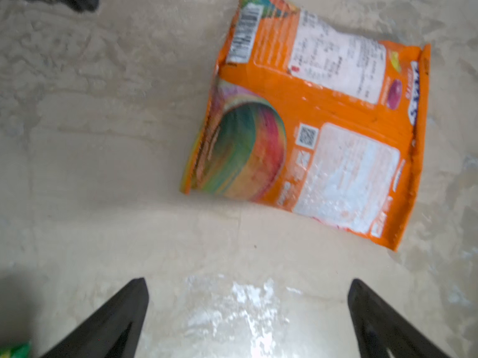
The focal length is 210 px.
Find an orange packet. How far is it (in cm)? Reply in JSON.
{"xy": [311, 141], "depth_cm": 12.5}
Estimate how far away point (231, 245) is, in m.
0.148
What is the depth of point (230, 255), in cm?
14.8
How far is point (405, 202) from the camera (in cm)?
14.8
